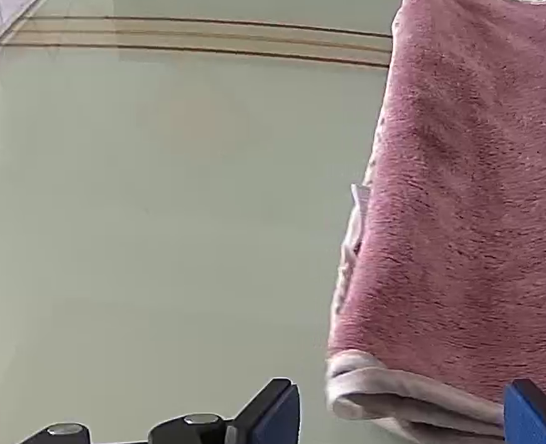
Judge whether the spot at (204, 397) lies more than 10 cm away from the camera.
Yes
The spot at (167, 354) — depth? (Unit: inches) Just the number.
9.7
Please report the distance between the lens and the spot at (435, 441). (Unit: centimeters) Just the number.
19.9
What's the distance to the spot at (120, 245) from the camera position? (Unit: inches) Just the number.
11.3
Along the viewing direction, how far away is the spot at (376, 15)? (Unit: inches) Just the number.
17.7
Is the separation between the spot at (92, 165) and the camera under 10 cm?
No
